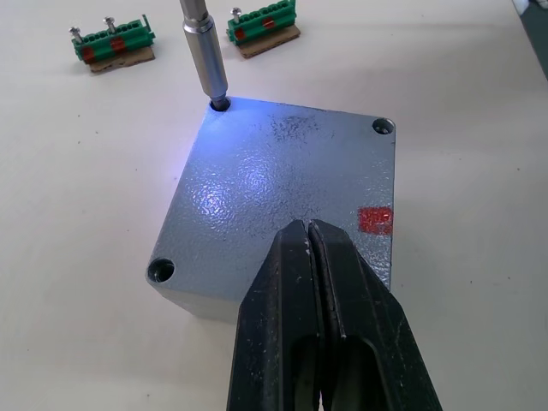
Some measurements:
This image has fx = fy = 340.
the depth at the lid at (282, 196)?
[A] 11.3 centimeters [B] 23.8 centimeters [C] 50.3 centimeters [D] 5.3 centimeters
A
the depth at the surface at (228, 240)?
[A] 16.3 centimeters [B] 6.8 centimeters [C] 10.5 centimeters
C
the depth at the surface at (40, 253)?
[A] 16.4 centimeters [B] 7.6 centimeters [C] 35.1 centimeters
A
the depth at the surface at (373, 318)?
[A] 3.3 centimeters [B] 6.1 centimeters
B
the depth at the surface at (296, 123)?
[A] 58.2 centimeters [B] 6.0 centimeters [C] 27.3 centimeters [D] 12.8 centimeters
D
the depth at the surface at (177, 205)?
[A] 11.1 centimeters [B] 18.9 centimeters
A
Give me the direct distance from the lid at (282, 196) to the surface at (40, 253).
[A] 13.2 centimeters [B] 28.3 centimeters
A
